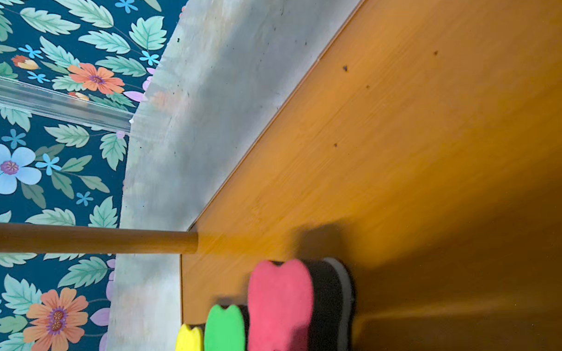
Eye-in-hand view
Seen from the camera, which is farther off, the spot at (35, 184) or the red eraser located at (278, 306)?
The spot at (35, 184)
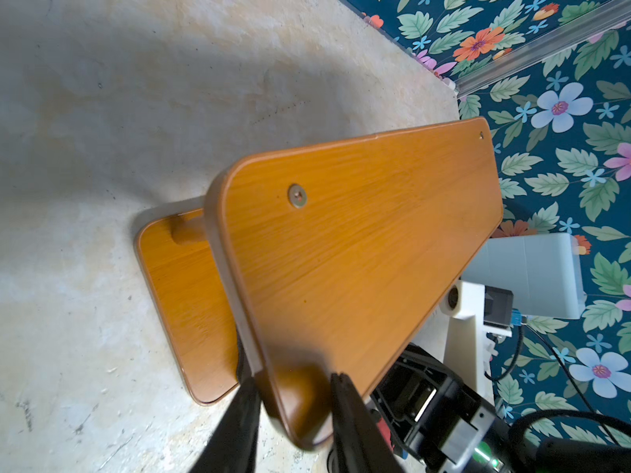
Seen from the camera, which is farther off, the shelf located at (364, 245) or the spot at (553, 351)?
The spot at (553, 351)
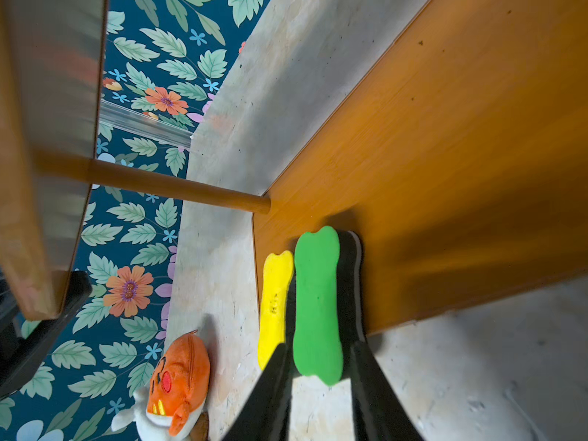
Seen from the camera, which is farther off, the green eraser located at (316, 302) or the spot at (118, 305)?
The spot at (118, 305)
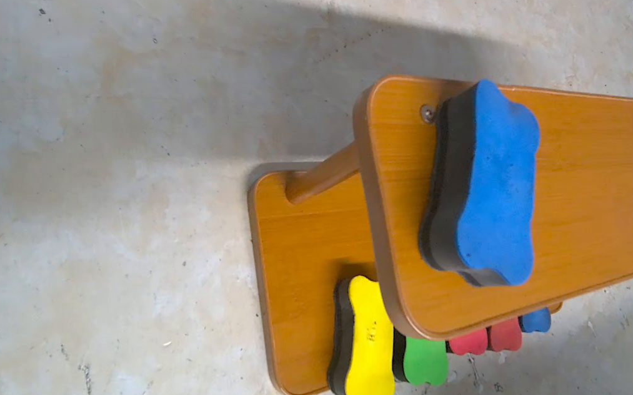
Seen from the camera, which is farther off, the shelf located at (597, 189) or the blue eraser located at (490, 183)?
The shelf
